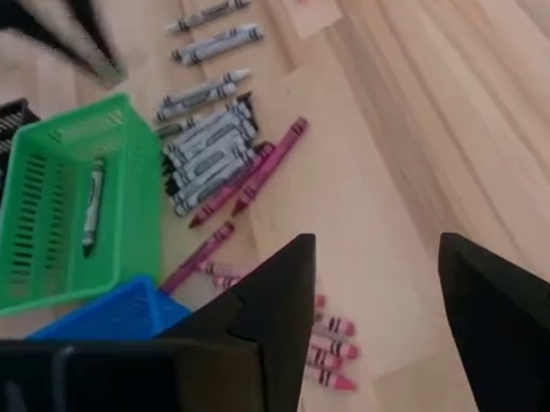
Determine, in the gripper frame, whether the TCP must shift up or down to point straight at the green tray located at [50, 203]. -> down
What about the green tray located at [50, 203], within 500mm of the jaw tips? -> yes
